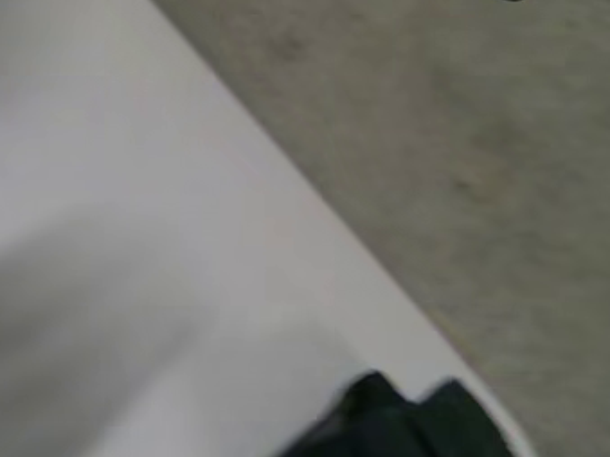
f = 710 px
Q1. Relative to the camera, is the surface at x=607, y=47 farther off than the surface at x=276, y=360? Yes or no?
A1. Yes.

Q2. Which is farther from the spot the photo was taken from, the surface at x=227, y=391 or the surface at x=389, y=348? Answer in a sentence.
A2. I think the surface at x=389, y=348.

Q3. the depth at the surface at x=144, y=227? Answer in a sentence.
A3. The camera is 42 centimetres from the surface at x=144, y=227.

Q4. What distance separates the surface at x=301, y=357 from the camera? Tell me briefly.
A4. 47 centimetres or so.

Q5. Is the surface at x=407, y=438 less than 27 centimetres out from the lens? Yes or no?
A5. No.

